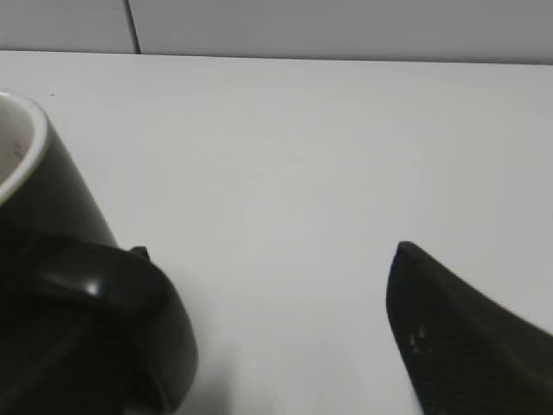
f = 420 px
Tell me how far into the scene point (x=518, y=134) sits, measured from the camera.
around 24.6 cm
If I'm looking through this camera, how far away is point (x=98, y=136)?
around 25.8 cm
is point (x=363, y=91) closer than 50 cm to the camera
yes
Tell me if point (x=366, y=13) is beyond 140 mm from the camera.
yes
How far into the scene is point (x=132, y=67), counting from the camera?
around 32.8 cm
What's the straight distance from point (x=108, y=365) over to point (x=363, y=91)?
around 24.4 cm
